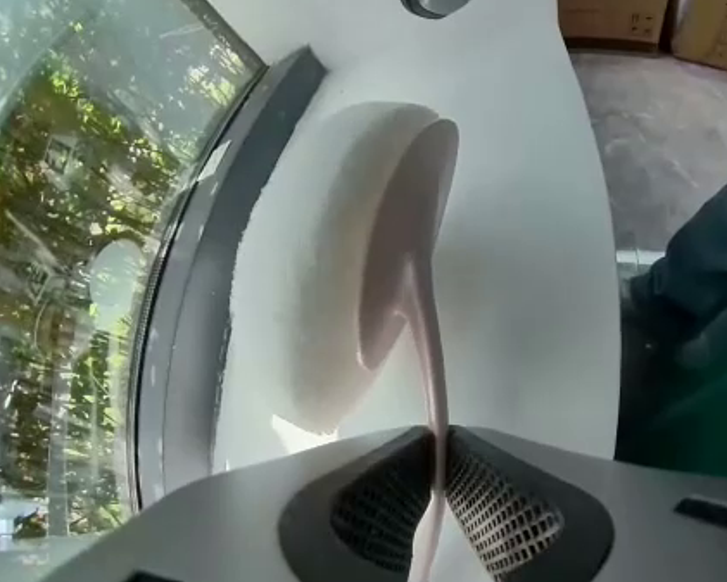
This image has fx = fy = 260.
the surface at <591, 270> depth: 97 millimeters
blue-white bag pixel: blue-white bag not found
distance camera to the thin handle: 100 millimeters
